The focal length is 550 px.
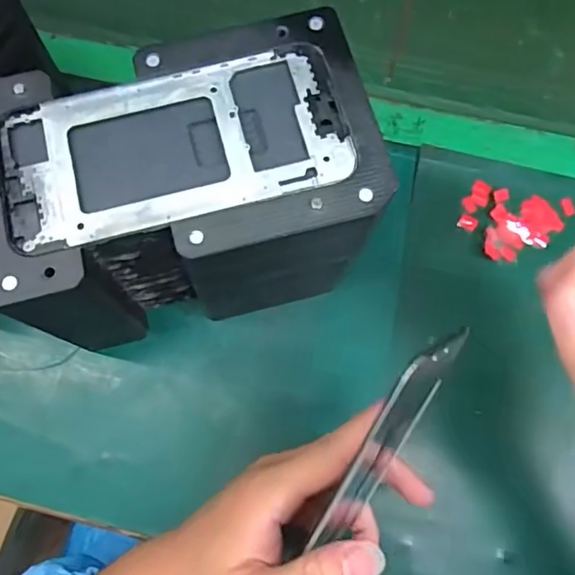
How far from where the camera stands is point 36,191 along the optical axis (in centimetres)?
24.3

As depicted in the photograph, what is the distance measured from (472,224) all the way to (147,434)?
0.897 ft

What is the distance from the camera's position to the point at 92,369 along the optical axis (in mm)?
372

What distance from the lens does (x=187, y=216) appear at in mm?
243

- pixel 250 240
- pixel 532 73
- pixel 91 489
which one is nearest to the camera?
pixel 250 240

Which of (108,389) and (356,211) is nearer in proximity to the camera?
(356,211)

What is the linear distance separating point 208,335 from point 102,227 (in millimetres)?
157

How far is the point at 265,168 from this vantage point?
251mm

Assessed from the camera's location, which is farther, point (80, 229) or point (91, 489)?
point (91, 489)

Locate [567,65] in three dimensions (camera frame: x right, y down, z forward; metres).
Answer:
(0.237, -0.189, 0.472)

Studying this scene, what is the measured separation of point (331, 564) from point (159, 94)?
0.227 meters

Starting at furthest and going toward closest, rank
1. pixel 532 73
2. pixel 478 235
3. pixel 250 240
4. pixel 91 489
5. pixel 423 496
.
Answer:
pixel 532 73, pixel 478 235, pixel 91 489, pixel 423 496, pixel 250 240

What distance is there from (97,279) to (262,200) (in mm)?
85

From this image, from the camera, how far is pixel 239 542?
27.0 cm

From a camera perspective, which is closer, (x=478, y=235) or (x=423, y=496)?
(x=423, y=496)

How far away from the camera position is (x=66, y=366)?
372mm

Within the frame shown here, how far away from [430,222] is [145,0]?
307mm

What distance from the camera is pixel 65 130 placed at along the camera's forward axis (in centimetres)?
25.2

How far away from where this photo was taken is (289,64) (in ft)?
0.868

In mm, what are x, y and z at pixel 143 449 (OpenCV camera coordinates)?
(-95, 105, 364)

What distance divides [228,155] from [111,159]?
0.181 ft

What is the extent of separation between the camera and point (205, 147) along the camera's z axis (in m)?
0.256

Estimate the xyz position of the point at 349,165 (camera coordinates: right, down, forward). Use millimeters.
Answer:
(28, -57, 254)
